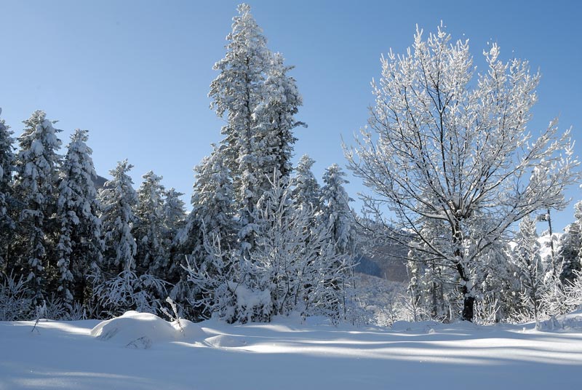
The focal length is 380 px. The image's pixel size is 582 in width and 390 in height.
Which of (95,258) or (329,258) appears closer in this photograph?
(329,258)

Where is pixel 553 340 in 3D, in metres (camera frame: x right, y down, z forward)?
(2.68, 1.48, 3.91)

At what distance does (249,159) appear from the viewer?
1944 cm

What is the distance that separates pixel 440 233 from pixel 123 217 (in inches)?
721

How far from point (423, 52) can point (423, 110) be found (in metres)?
1.61

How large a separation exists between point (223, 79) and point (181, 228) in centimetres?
903

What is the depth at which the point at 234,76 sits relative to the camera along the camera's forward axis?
20.6 metres

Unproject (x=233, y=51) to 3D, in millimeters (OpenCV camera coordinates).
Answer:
(-3101, -7802, 20781)

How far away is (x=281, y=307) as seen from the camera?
8.33 m

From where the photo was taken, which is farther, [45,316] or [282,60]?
[282,60]

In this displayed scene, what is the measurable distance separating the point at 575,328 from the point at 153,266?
855 inches

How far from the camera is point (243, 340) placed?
443 cm

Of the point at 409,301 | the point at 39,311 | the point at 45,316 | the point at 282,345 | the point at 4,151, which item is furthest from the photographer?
the point at 4,151

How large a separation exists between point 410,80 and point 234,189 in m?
16.5

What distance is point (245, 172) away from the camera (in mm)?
19375

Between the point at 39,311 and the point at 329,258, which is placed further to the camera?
the point at 329,258

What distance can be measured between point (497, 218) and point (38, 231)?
68.1ft

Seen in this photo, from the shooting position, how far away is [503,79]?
930 cm

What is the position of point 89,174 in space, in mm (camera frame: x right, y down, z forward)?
(-11250, -1115, 21328)

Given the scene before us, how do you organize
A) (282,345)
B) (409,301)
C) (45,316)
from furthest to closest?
1. (409,301)
2. (45,316)
3. (282,345)

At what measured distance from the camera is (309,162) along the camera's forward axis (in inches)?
1027

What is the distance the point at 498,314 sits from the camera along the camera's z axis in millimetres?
23516

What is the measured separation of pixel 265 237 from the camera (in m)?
8.80
